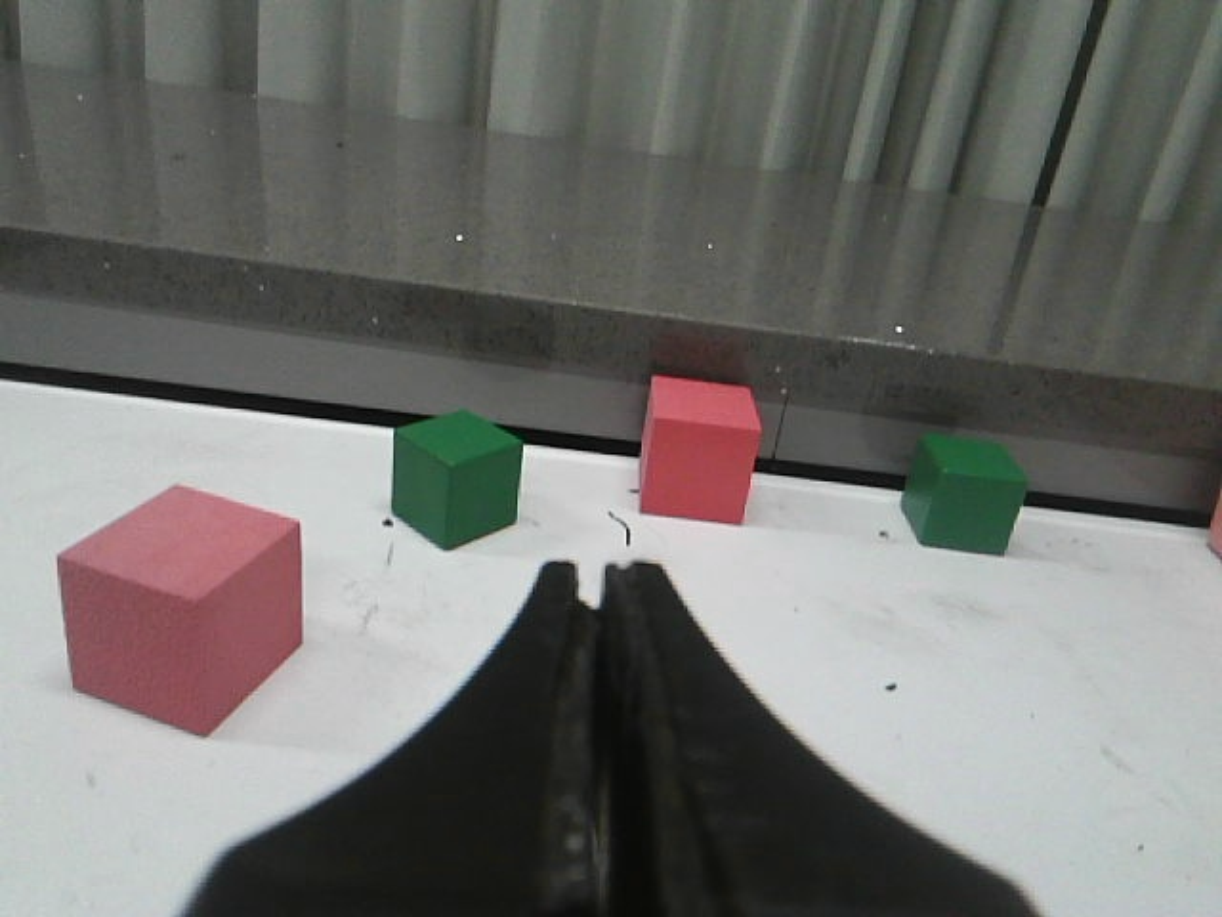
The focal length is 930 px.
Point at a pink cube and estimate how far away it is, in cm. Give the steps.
Pixel: (180, 593)
Edges: (60, 569), (299, 644)
Span in pixels = sqrt((299 - 60)^2 + (644 - 569)^2) = 250 px
Real span ≈ 9.2 cm
Depth = focal length * real span / span in pixels = 930 * 9.2 / 250 = 34.2 cm
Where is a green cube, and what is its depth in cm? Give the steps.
Pixel: (455, 478)
Edges: (453, 547), (459, 412)
Span in pixels = sqrt((459 - 453)^2 + (547 - 412)^2) = 135 px
Real span ≈ 7.2 cm
Depth = focal length * real span / span in pixels = 930 * 7.2 / 135 = 49.6 cm
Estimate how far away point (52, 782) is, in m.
0.31
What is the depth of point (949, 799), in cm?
35.9
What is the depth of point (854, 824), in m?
0.06
